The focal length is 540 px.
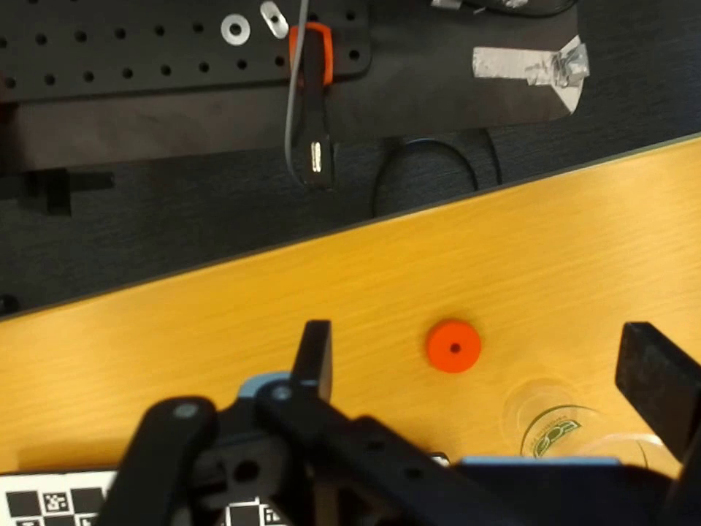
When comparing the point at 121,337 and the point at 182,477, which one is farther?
the point at 121,337

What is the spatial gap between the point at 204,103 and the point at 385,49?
0.14m

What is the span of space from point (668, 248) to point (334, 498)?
1.137ft

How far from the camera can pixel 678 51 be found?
1.33 m

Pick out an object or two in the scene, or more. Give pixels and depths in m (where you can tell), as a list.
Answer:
- orange disc [454, 345]: 0.363 m
- clear cup [563, 432]

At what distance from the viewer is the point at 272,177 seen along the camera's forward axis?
4.561ft

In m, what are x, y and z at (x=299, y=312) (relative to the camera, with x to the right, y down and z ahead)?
(-0.034, 0.033, 0.360)

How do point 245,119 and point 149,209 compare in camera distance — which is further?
point 149,209

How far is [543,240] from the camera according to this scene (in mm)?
354

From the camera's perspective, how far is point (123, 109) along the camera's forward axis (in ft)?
1.28

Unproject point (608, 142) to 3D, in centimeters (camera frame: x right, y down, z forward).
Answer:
(68.1, -31.7, 138.3)

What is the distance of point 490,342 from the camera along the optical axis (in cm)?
36.5

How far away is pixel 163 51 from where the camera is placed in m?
0.37

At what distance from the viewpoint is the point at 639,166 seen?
34.7 centimetres

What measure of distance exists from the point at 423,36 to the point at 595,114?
1161mm

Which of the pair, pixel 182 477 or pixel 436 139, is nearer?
pixel 182 477

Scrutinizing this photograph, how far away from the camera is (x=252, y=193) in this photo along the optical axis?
4.583ft

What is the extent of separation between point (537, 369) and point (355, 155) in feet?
3.53
